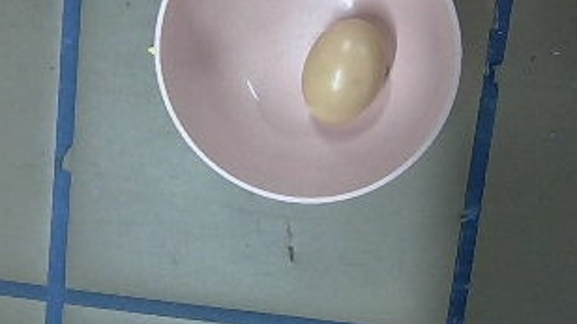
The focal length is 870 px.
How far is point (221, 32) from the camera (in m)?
0.469
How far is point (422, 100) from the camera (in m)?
0.455
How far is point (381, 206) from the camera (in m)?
0.505
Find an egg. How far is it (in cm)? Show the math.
Pixel: (347, 64)
Edges: (319, 120), (368, 23)
Apparent span = sqrt((368 - 319)**2 + (120 - 23)**2) = 109 px
Real span ~ 6.0 cm
Depth = focal length * real span / apparent span = 870 * 6.0 / 109 = 47.9 cm
